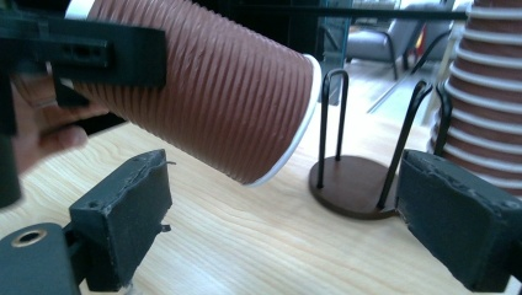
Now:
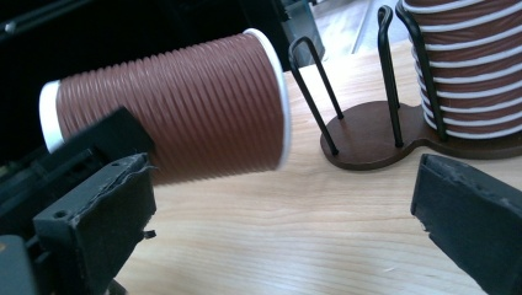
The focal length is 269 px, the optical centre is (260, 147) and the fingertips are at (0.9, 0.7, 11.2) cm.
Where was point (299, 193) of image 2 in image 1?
[270, 206]
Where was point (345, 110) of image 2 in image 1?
[344, 155]
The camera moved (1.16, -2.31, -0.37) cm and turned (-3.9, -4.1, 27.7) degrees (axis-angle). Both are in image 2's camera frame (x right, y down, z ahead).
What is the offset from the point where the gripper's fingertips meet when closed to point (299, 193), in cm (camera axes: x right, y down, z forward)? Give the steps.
In image 1: (270, 206)
Lens distortion: small
Without the rotation = (270, 206) rotated by (3.9, 4.1, -27.7) degrees = (310, 172)
Disparity in y = 172 - 193 = -21 px
Pixels from centre = 172 - 147 = 25 px
Depth = (focal length × move down - pixels from centre × move ahead) / disparity = (269 × (-2.31) - 25 × (-0.37)) / (-21) = (-621.39 - (-9.25)) / (-21) = -612.14 / (-21) = 29.1 cm
Right of the camera = (x - centre x) × depth / focal length = (299 - 260) × 29.1 / 269 = 4.2 cm
Down from the camera = (y - centre y) × depth / focal length = (193 - 147) × 29.1 / 269 = 5.0 cm
Offset = (right, down, depth) - fingertips = (4.2, 5.0, 29.1) - (0.9, 0.7, 11.2) = (3.3, 4.3, 17.9) cm
Would the fingertips close on that exact spot? no
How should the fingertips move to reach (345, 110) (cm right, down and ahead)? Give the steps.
In image 1: (344, 155)
Lens distortion: small
Without the rotation = (344, 155) rotated by (3.9, 4.1, -27.7) degrees = (355, 91)
Disparity in y = 91 - 110 = -19 px
Pixels from centre = 91 - 147 = -56 px
Depth = (focal length × move down - pixels from centre × move ahead) / disparity = (269 × (-2.31) - (-56) × (-0.37)) / (-19) = (-621.39 - 20.72) / (-19) = -642.11 / (-19) = 33.8 cm
Right of the camera = (x - centre x) × depth / focal length = (345 - 260) × 33.8 / 269 = 10.7 cm
Down from the camera = (y - centre y) × depth / focal length = (110 - 147) × 33.8 / 269 = -4.6 cm
Offset = (right, down, depth) - fingertips = (10.7, -4.6, 33.8) - (0.9, 0.7, 11.2) = (9.8, -5.3, 22.6) cm
Would the fingertips close on that exact spot? no
